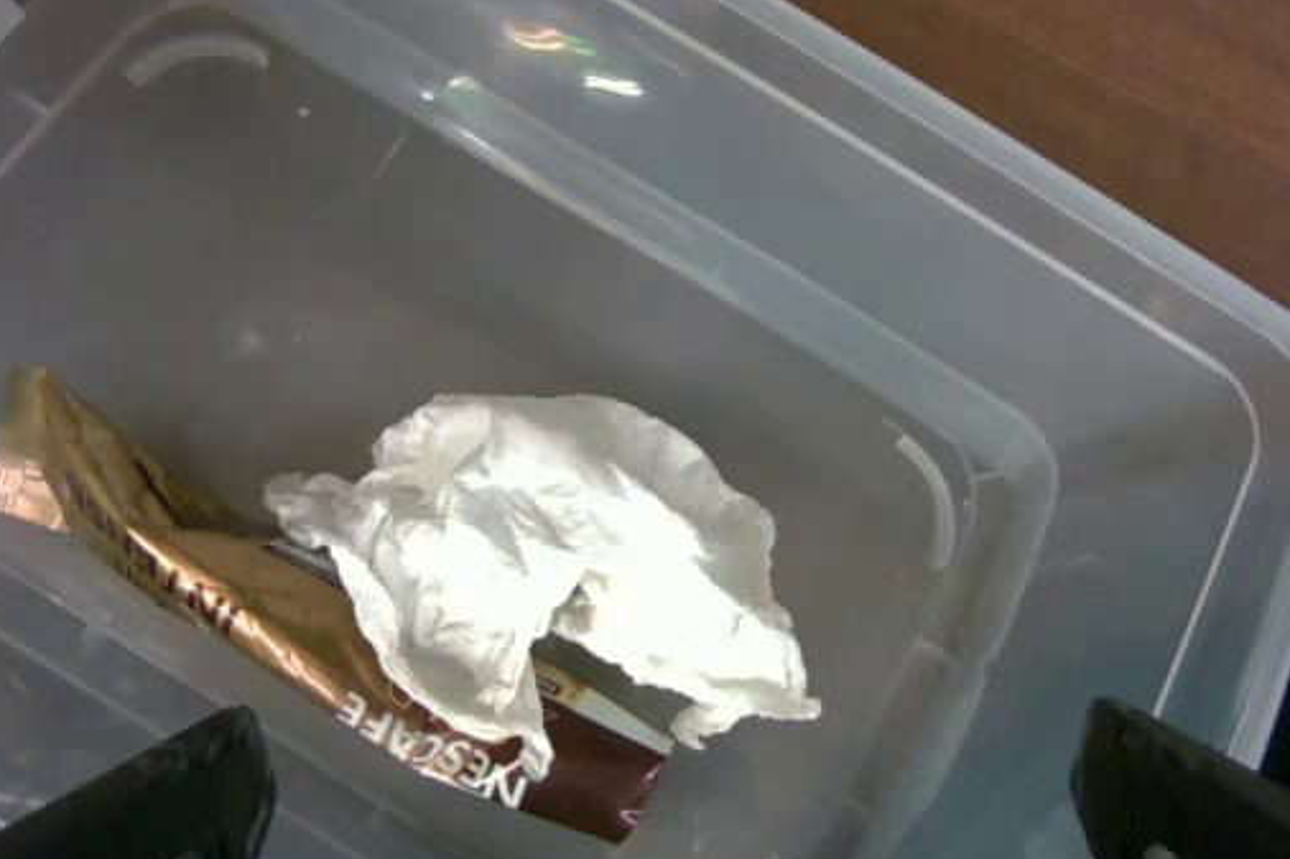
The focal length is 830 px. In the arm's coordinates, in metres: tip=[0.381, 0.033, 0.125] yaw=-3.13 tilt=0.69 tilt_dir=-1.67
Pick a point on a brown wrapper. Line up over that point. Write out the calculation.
Brown wrapper: at (75, 480)
Where the gripper would land: (634, 695)
Error right in the image ≈ -0.128 m
Error up in the image ≈ 0.046 m
Image right, in the arm's axes = (cos(yaw), sin(yaw)) = (cos(-3.13), sin(-3.13)) = (-1.000, -0.012)
Image up, in the arm's axes = (-sin(yaw), cos(yaw)) = (0.012, -1.000)
Move = error right · image right + error up · image up = -0.128 · (-1.000, -0.012) + 0.046 · (0.012, -1.000) = (0.129, -0.044) m
Target = tip + move = (0.381, 0.033) + (0.129, -0.044) = (0.510, -0.011) m
Length of the move = √(0.129² + (-0.044)²) = 0.136 m
Lined up before the move (within 0.02 m)? 0.136 ≥ 0.02, so no
